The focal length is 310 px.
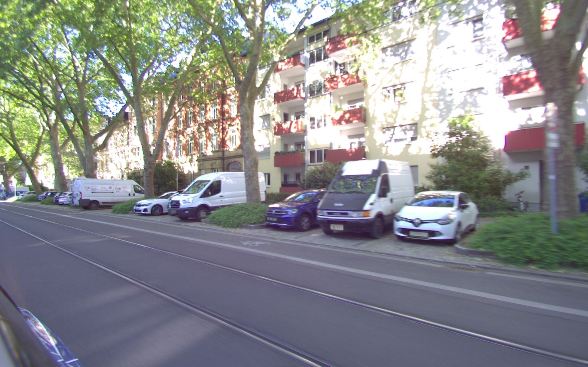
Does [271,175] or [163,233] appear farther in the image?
[271,175]

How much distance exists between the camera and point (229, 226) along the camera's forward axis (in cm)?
1245

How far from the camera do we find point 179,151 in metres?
40.0

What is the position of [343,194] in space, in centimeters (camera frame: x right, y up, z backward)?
(173, -39, -980)

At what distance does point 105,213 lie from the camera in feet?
71.3

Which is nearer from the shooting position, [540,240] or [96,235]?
[540,240]

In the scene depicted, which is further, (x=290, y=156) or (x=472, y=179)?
(x=290, y=156)

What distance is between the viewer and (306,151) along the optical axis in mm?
25884

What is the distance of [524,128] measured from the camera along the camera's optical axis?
645 inches

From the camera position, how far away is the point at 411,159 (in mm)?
20127

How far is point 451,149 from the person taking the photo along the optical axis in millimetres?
15437

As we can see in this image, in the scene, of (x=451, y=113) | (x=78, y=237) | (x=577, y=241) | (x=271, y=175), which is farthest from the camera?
(x=271, y=175)

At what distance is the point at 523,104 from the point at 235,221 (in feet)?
53.2

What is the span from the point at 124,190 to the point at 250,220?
18.4m

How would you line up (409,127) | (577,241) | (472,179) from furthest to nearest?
(409,127)
(472,179)
(577,241)

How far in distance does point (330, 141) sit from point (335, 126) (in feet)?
4.52

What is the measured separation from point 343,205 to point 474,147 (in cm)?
1112

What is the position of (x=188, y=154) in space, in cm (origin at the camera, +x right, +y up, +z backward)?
(-1241, 336, -3772)

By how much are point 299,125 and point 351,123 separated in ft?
16.1

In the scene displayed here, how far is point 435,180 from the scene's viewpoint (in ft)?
52.5

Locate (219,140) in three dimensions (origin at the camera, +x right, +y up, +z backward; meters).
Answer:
(-7.69, 4.47, -33.46)

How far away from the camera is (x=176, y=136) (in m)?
34.7

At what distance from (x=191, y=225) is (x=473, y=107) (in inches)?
666
